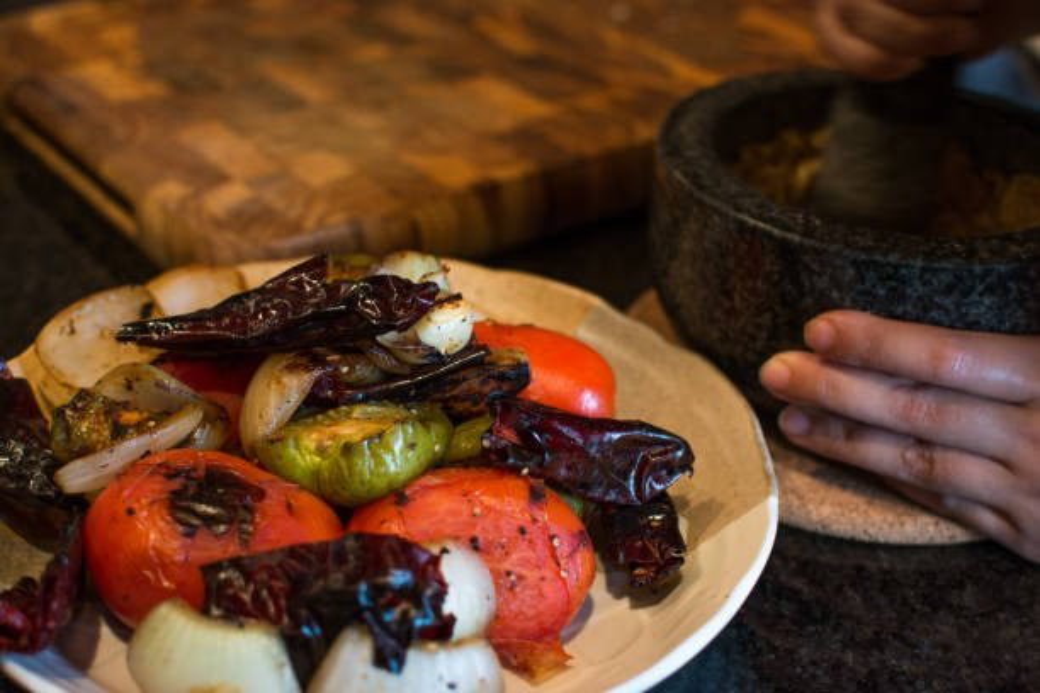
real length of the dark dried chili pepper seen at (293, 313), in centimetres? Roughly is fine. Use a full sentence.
The span of the dark dried chili pepper seen at (293, 313) along its longest direction is 10cm.
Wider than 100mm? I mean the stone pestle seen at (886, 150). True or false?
false
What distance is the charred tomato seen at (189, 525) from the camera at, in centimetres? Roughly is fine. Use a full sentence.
Relative to the camera, the charred tomato seen at (189, 525) sits at a depth of 38cm.
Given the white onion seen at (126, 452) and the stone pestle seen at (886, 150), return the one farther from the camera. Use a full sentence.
When the white onion seen at (126, 452) and the stone pestle seen at (886, 150) are compared by camera distance, the farther is the stone pestle.
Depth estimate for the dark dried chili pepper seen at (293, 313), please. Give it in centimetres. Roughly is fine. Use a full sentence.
The z-distance from the camera to the dark dried chili pepper seen at (293, 313) is 43cm.
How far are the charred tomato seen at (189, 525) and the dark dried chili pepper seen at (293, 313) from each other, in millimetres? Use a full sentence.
The segment joining the charred tomato seen at (189, 525) and the dark dried chili pepper seen at (293, 313) has a length of 77mm.
